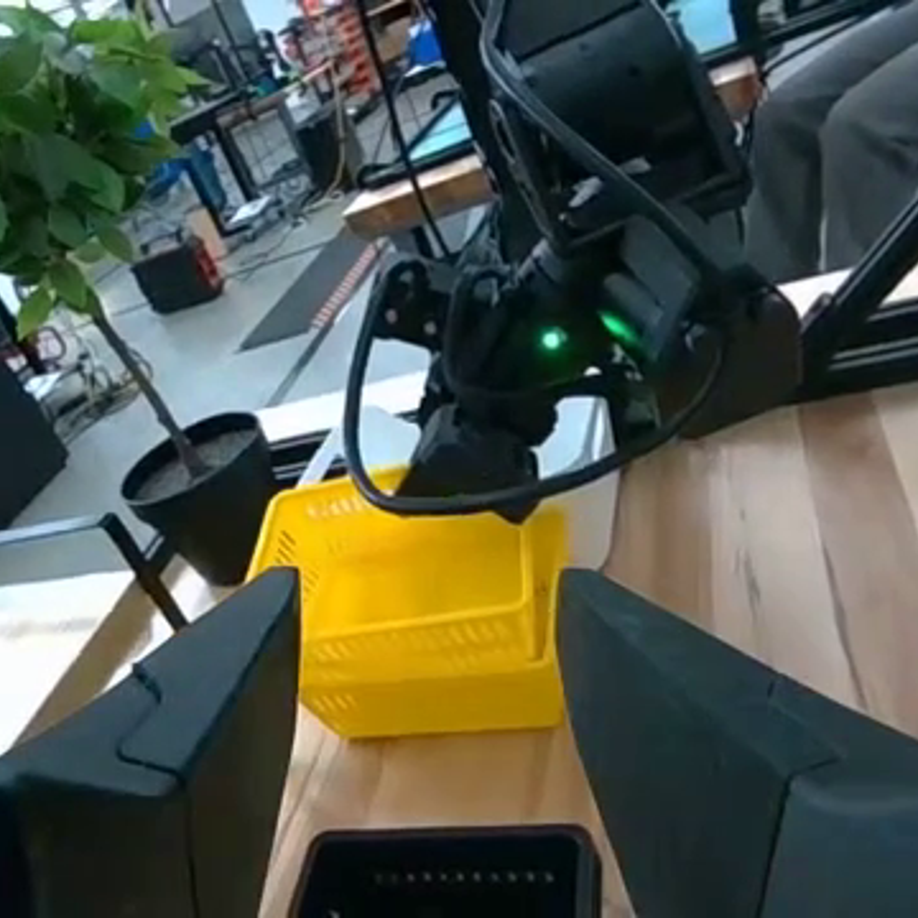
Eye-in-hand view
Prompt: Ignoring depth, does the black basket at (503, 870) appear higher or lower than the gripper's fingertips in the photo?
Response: The black basket at (503, 870) is lower in the photo.

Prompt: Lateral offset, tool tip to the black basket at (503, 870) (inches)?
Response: The lateral move that lines the hand up with the black basket at (503, 870) is 1.6 in right.

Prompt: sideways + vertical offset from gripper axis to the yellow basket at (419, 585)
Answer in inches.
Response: In the gripper's frame, pointing the fingers straight at the yellow basket at (419, 585) calls for a shift of 0.8 in right and 6.9 in down.

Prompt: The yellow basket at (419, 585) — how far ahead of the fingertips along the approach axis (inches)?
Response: Along the tool axis, the yellow basket at (419, 585) sits beyond the tool tip by 13.3 in.

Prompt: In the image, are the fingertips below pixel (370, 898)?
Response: No.

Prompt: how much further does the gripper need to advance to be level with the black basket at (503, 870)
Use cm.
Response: Along where the gripper points, the separation between its tips and the black basket at (503, 870) is 13.8 cm.

